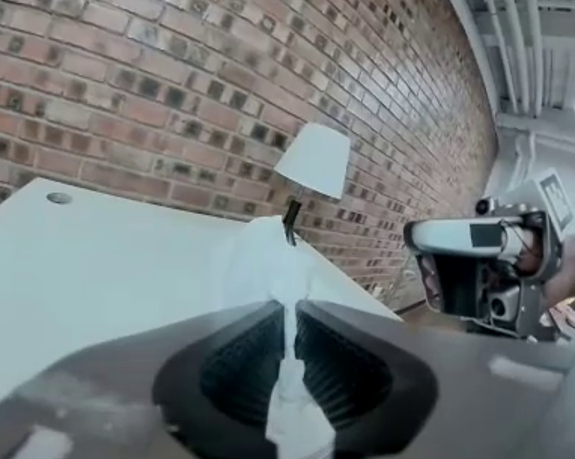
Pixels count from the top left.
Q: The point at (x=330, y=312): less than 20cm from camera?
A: yes
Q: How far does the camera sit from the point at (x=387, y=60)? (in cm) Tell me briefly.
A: Close to 73.1cm.
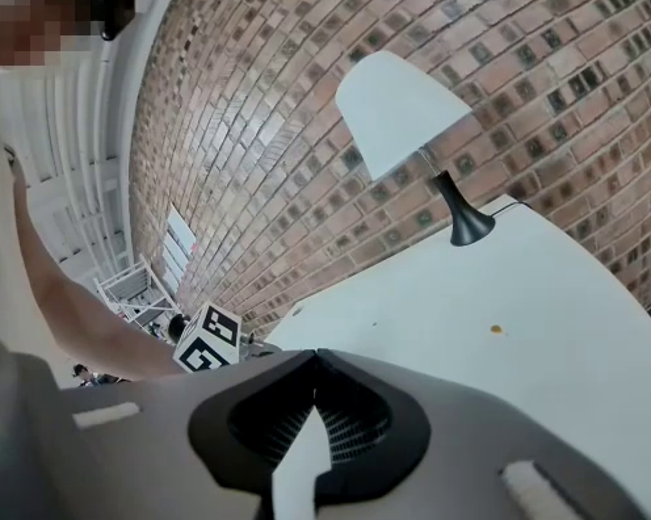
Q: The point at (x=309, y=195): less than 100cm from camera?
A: yes
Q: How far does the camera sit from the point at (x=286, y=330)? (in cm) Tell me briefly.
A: Close to 61.0cm.
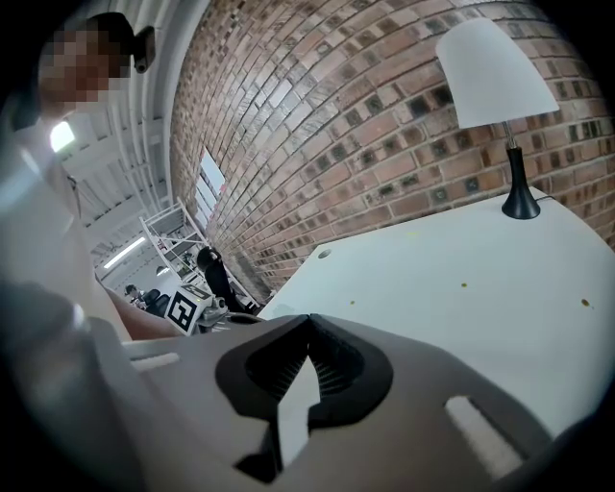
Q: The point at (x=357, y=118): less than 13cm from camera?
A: no
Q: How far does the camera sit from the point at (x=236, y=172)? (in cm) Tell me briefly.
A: Close to 71.0cm.
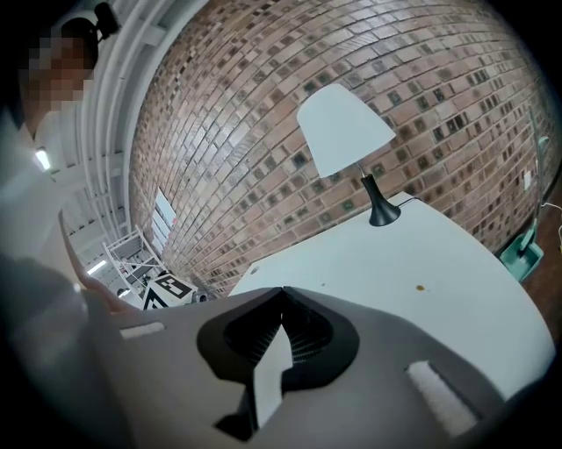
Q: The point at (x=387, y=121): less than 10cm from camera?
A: no
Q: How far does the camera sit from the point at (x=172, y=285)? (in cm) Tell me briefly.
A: Close to 16.5cm.
